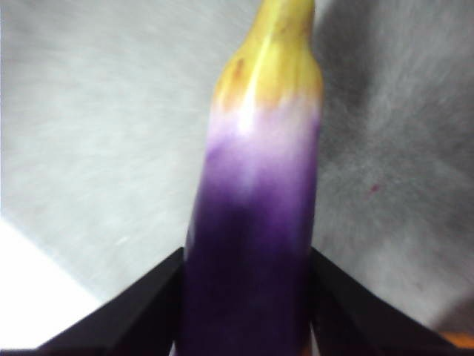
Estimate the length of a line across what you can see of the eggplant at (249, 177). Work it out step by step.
Actual size ~ 3.2 cm
Opposite edges: (202, 175), (315, 182)
Size in the image = sqrt((315 - 202)**2 + (182 - 175)**2) = 113 px
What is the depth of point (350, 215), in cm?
13.9
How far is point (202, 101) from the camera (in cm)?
14.8
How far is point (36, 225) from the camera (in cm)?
19.6
